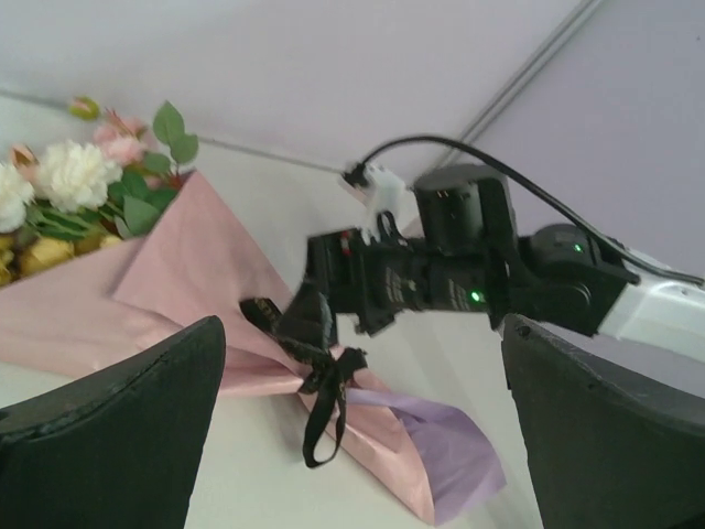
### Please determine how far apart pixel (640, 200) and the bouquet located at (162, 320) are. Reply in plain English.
Roughly 0.774 metres.

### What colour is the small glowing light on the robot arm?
The small glowing light is green.

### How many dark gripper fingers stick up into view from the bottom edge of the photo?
Two.

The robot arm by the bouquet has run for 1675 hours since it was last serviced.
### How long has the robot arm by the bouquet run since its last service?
1675 hours.

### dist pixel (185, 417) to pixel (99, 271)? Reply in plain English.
Just about 0.351 metres.

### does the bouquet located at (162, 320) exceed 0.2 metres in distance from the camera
yes

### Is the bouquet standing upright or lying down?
The bouquet is lying down on a pale surface.

